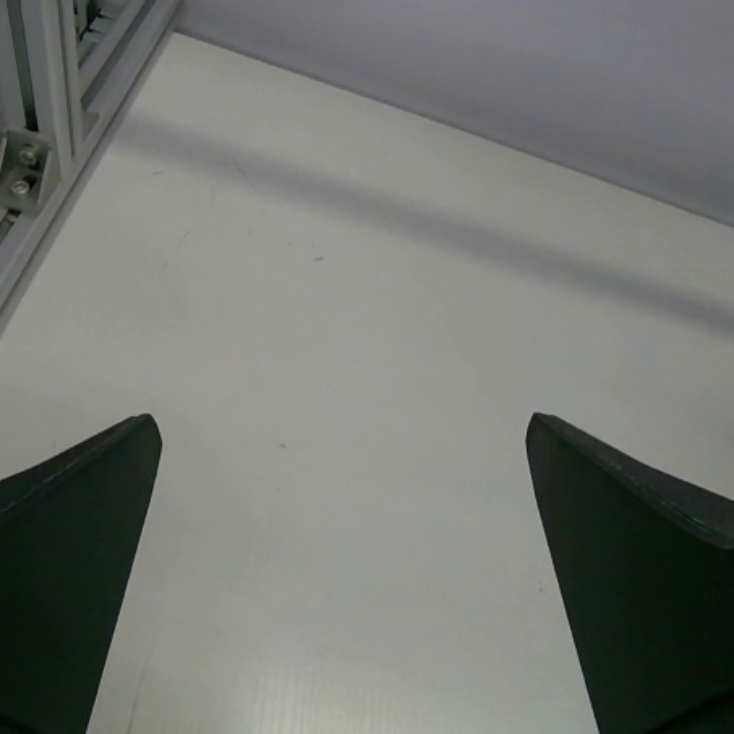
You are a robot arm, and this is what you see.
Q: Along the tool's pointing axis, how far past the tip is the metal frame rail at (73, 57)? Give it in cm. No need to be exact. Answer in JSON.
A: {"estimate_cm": 34}
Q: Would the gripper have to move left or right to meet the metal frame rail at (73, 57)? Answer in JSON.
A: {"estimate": "left"}
